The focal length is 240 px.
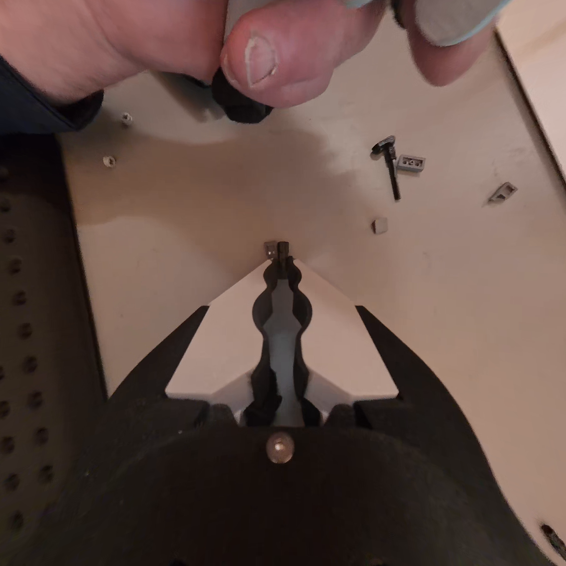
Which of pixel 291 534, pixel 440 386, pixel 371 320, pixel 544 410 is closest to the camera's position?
pixel 291 534

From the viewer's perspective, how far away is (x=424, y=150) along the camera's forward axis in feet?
0.53

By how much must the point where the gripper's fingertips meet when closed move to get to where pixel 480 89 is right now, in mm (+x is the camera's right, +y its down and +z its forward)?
(134, -117, 9)

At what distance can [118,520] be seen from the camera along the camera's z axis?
0.04 m

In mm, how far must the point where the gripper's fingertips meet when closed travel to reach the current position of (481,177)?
141

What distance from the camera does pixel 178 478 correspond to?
0.147ft

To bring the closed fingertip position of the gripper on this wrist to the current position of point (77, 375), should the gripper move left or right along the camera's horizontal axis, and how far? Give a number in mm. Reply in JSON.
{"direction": "left", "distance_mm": 133}

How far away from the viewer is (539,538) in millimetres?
132

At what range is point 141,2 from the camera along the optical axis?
8.5 cm

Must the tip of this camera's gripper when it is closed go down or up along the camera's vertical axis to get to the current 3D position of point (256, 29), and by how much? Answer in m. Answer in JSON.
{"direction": "up", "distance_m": 0.057}

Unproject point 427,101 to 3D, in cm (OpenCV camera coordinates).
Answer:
(10.0, -12.5, 16.4)

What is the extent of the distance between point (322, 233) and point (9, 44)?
0.536ft

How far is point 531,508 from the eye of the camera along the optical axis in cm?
13.3

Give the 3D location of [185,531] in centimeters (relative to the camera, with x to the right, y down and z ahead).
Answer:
(-1.6, 4.1, 3.9)

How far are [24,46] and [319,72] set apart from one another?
118mm

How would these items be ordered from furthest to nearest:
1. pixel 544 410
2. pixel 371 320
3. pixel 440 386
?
pixel 544 410
pixel 371 320
pixel 440 386

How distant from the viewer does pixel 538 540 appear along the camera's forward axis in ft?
0.43

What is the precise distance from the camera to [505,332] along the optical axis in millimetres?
145

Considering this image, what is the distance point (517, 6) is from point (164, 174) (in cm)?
27.0

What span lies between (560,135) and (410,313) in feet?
0.48

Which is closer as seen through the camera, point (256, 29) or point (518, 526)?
point (518, 526)

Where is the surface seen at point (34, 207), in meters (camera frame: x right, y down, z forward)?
(-0.172, -0.053, 0.165)

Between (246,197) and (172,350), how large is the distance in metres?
0.12

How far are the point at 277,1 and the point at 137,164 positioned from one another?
155 mm

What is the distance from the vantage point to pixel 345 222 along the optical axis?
0.16 meters

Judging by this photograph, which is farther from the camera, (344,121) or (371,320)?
(344,121)

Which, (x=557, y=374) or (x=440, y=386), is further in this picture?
(x=557, y=374)
